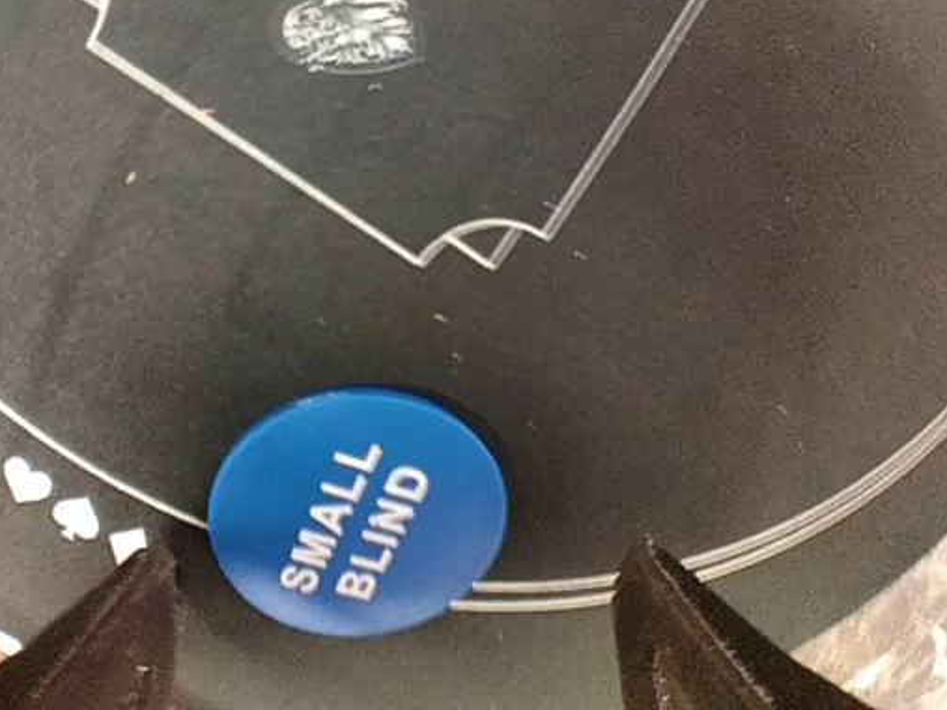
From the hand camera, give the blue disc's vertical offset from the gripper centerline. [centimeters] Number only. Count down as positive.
-1.1
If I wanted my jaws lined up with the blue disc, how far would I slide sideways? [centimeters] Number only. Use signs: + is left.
+0.6
